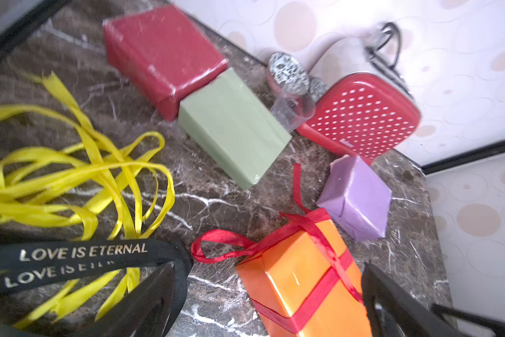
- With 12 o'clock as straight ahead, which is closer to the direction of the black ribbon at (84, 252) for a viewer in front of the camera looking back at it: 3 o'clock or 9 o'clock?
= 3 o'clock
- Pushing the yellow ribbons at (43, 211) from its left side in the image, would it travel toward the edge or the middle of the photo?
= the middle
